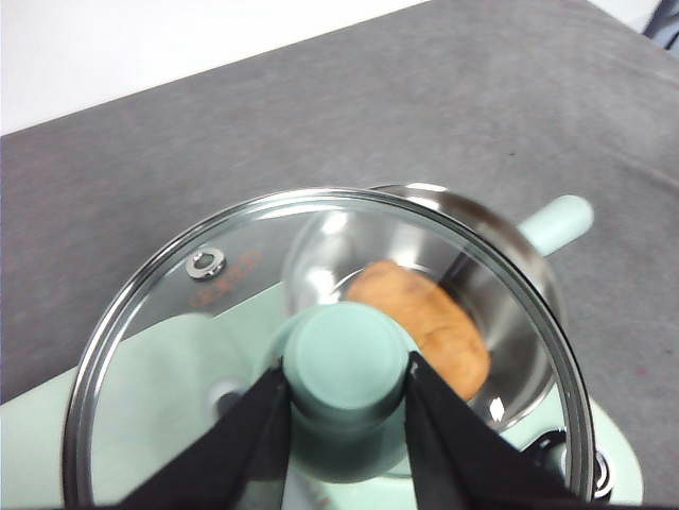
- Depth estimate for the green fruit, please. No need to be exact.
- Can't see any green fruit.
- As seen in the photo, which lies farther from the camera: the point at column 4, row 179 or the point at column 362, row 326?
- The point at column 4, row 179.
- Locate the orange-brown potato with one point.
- column 424, row 324
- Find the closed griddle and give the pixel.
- Not in frame.
